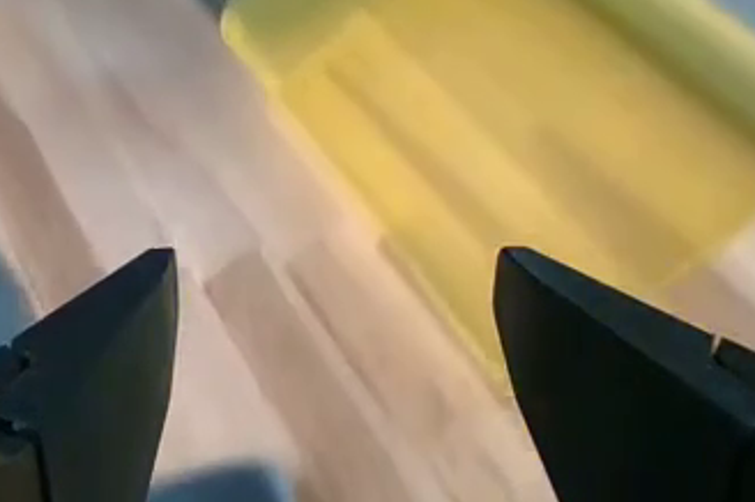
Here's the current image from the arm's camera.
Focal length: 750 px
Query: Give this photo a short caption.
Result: Gripper above wood beside a translucent yellow object
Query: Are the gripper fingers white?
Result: No, the gripper fingers are black.
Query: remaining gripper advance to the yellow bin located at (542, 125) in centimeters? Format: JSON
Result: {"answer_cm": 29.8}
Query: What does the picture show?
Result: Two dark gripper fingers are over a light wood-plank surface, with a see-through yellow object at the upper right and blurry blue patches at the edges.
